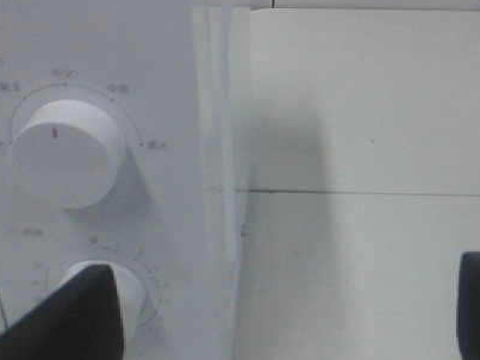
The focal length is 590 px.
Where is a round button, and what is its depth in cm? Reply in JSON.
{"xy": [68, 154], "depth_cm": 20.7}
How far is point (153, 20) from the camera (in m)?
0.200
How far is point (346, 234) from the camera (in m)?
0.417
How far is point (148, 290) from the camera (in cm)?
24.5
